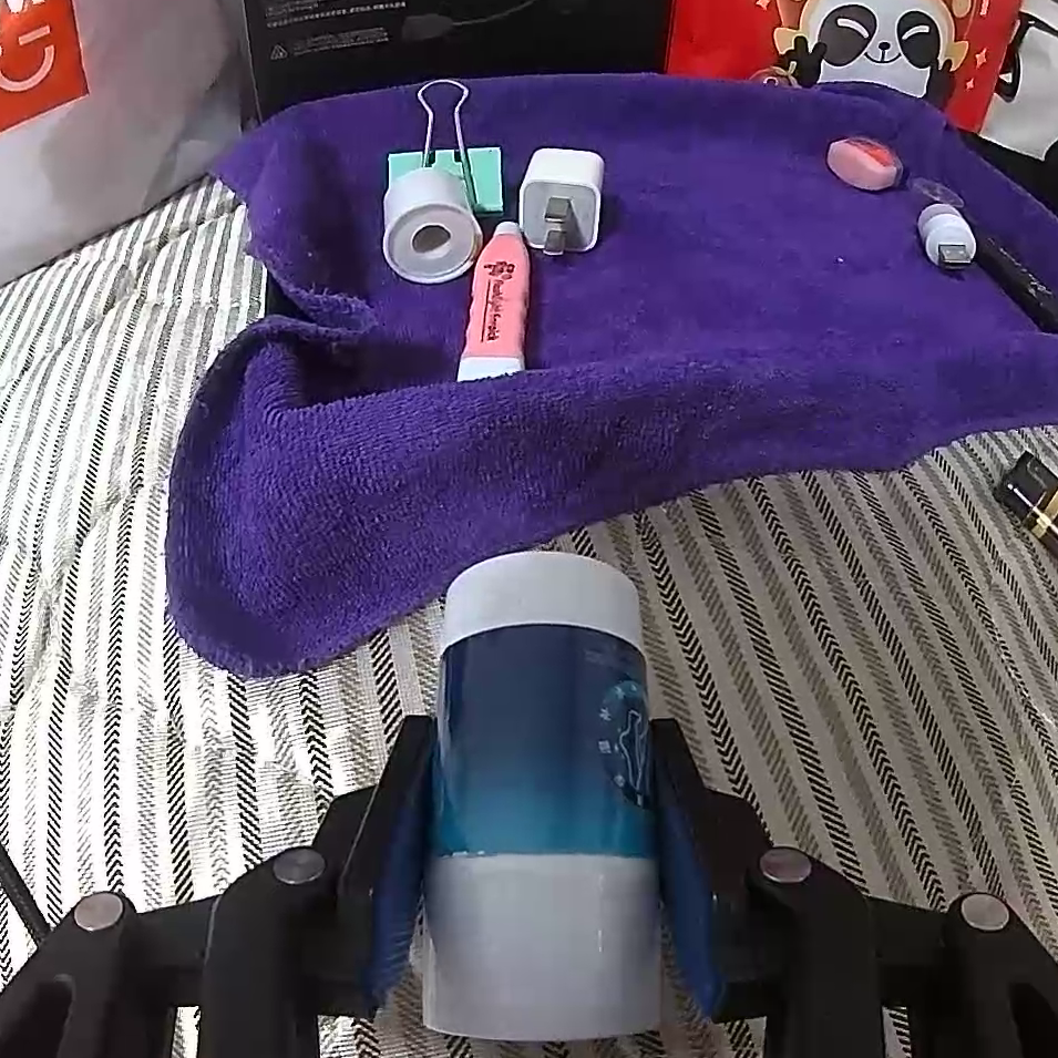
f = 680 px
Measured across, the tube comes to 1.3 in.
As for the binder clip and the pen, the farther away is the binder clip.
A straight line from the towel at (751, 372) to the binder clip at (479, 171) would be 5.7 in long.
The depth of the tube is 3.5 in.
